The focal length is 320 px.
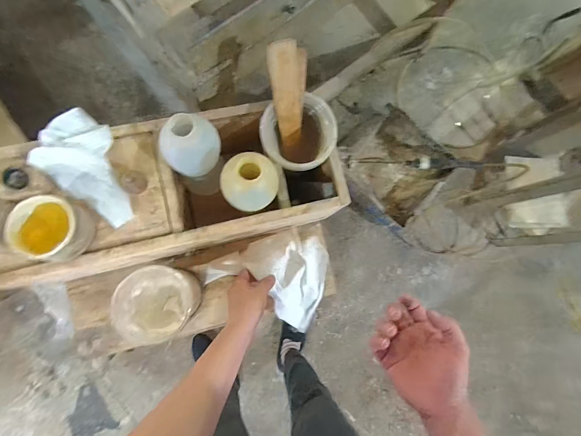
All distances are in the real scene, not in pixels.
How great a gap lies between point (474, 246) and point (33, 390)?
1697 millimetres

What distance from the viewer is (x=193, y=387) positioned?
1.226ft

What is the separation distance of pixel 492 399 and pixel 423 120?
114.9cm

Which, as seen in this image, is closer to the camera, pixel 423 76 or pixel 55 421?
pixel 55 421

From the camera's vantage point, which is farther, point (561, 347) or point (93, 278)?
point (561, 347)

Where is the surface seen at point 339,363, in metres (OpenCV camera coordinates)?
(0.184, 0.550, 1.218)

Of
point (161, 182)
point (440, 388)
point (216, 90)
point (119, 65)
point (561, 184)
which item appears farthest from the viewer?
point (119, 65)

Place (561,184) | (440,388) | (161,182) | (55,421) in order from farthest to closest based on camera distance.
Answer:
1. (55,421)
2. (561,184)
3. (161,182)
4. (440,388)

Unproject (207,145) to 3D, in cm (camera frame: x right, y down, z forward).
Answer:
(-11.7, -10.2, 45.6)

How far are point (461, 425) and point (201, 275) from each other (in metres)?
0.473

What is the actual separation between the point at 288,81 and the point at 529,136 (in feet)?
3.760

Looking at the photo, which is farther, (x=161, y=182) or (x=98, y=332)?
(x=98, y=332)

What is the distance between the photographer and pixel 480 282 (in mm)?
1320

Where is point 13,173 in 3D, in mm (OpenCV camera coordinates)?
(-373, -59, 435)

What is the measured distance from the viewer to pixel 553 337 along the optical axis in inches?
52.23

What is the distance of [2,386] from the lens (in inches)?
41.89

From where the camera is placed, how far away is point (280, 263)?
58.2cm

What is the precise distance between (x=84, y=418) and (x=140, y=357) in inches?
10.62

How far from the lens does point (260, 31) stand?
1.621ft

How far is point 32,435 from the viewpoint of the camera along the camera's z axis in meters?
1.068

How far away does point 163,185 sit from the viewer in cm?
48.0

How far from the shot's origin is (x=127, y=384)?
1113 millimetres

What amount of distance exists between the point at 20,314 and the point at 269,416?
93.8 centimetres
